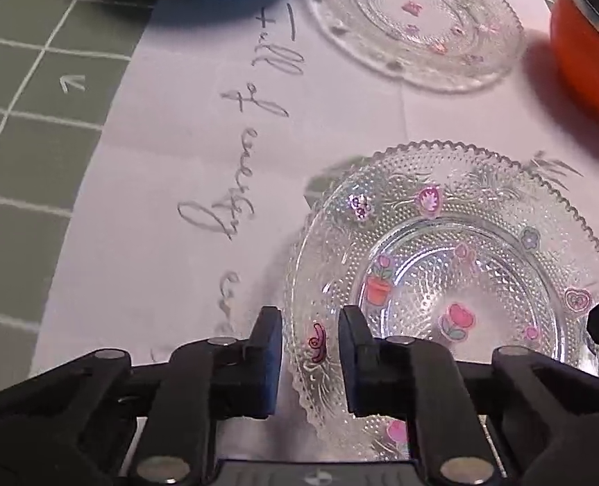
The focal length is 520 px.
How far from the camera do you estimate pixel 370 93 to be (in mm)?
266

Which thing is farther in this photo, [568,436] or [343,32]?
[343,32]

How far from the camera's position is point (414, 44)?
0.299 meters

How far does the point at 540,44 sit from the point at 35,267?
36.2cm

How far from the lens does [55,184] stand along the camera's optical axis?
199mm

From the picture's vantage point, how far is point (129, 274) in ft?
0.619

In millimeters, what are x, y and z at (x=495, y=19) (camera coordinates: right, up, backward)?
(147, 165, -341)

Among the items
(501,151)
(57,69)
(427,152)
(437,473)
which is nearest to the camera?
(437,473)

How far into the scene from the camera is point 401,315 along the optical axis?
18.7cm

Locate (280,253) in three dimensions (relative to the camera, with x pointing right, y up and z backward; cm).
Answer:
(-0.8, -0.4, -20.7)

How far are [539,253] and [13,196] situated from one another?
0.733ft

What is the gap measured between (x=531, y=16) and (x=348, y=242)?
30.3 centimetres

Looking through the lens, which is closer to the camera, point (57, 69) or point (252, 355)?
point (252, 355)

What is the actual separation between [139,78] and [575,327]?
232mm

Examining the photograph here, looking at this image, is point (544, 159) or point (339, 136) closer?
point (339, 136)

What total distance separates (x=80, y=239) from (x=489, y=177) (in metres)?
0.170

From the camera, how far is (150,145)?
22.0 centimetres

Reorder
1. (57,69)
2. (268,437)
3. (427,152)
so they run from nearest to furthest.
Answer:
(268,437) < (427,152) < (57,69)

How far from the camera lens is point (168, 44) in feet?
0.838

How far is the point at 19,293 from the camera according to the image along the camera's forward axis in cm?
17.4

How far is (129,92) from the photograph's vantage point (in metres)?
0.232

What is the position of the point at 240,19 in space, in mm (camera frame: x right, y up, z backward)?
(-35, 128, -277)

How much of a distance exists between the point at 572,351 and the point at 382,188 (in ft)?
0.347
